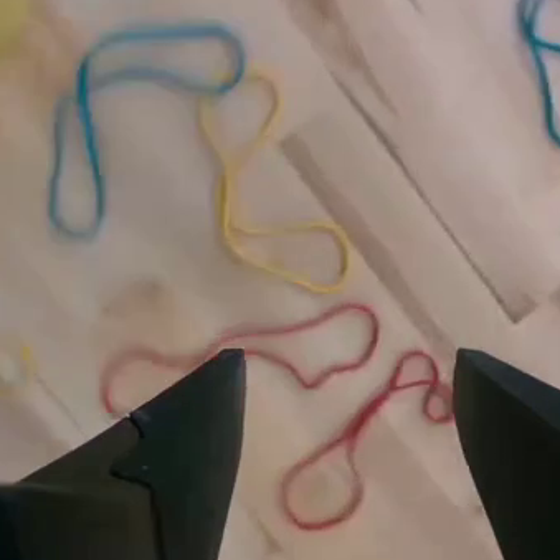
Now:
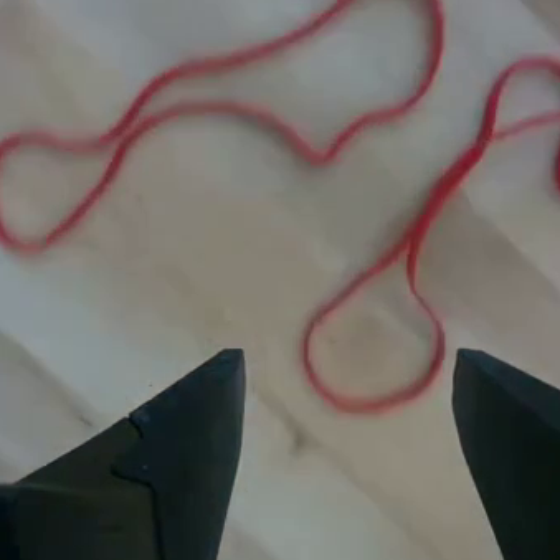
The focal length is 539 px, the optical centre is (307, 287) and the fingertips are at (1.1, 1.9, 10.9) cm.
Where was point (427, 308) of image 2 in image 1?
[355, 472]
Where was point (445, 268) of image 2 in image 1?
[367, 452]
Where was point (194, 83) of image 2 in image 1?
[249, 339]
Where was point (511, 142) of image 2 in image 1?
[404, 391]
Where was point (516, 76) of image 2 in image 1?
[409, 360]
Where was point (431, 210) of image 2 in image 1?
[363, 420]
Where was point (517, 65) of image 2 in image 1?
[410, 354]
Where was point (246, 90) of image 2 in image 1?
[277, 347]
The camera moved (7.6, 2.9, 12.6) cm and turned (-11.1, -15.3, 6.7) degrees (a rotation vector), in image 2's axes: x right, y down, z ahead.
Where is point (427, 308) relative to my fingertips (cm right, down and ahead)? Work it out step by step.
Same point in image 1: (355, 472)
Lens distortion: small
With the camera's turn undone = (355, 472) rotated by (11.1, 15.3, -6.7) degrees = (518, 354)
Parallax in x = 518 - 427 = 91 px
Pixels from centre = 518 - 307 = 211 px
Depth = (focal length · move right - pixels from centre · move ahead) / parallax = (539 · 7.6 - 211 · 12.6) / 91 = (4096.4 - 2658.6) / 91 = 1437.8 / 91 = 15.8 cm
Right of the camera = (x - centre x) · depth / focal length = (427 - 307) · 15.8 / 539 = 3.5 cm
Down from the camera = (y - centre y) · depth / focal length = (308 - 287) · 15.8 / 539 = 0.6 cm
Offset = (right, down, depth) - fingertips = (3.5, 0.6, 15.8) - (1.1, 1.9, 10.9) = (2.4, -1.3, 4.9) cm
Between the fingers? no
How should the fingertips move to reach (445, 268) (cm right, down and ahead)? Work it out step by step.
Same point in image 1: (367, 452)
Lens distortion: small
With the camera's turn undone = (367, 452) rotated by (11.1, 15.3, -6.7) degrees = (529, 333)
Parallax in x = 529 - 445 = 84 px
Pixels from centre = 529 - 307 = 222 px
Depth = (focal length · move right - pixels from centre · move ahead) / parallax = (539 · 7.6 - 222 · 12.6) / 84 = (4096.4 - 2797.2) / 84 = 1299.2 / 84 = 15.5 cm
Right of the camera = (x - centre x) · depth / focal length = (445 - 307) · 15.5 / 539 = 4.0 cm
Down from the camera = (y - centre y) · depth / focal length = (268 - 287) · 15.5 / 539 = -0.5 cm
Offset = (right, down, depth) - fingertips = (4.0, -0.5, 15.5) - (1.1, 1.9, 10.9) = (2.9, -2.4, 4.6) cm
Between the fingers? no
